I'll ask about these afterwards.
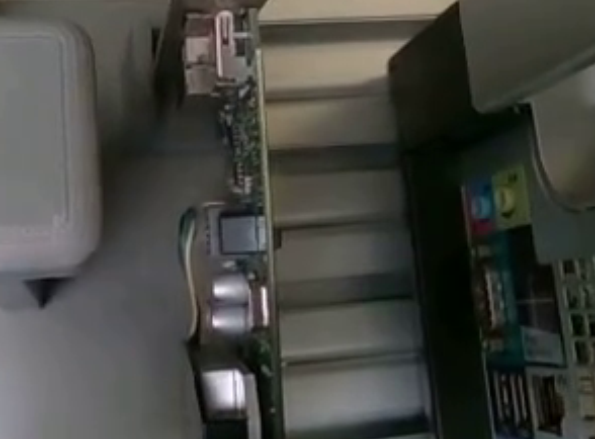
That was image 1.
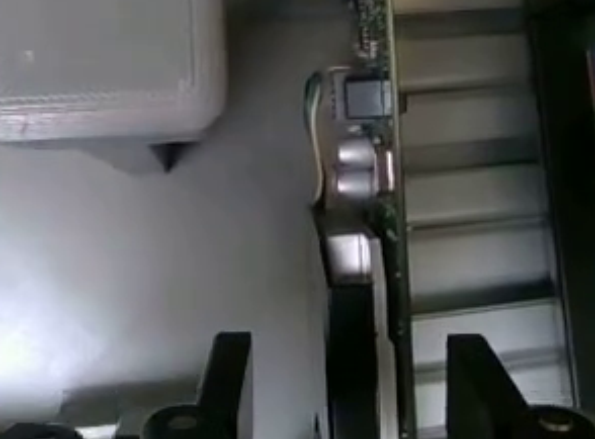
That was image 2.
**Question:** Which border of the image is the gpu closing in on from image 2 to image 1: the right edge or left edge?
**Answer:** left edge

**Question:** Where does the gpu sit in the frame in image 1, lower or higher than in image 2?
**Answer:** lower

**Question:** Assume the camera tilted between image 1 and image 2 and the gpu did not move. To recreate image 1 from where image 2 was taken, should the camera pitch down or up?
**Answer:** up

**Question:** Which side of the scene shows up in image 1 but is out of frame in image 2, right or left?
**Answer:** right

